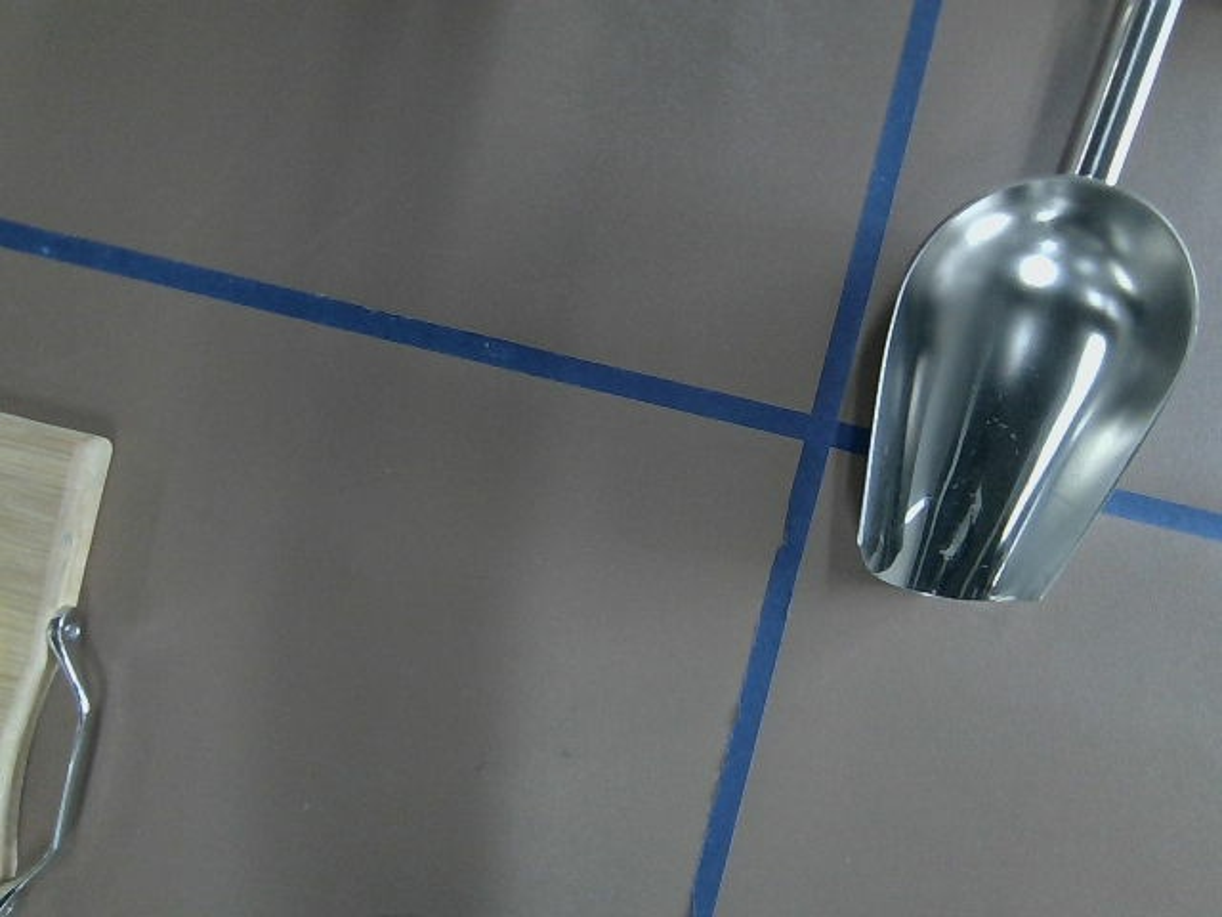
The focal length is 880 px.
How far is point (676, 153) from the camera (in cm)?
32.3
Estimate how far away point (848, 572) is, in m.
0.330
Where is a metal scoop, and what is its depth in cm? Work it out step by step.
Location: (1045, 319)
Endpoints: (927, 240), (1182, 361)
Size in the image = sqrt((1182 - 927)**2 + (361 - 240)**2) = 282 px
Physical size ~ 9.5 cm
Depth = focal length * physical size / size in the image = 880 * 9.5 / 282 = 29.6 cm
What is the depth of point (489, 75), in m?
0.320
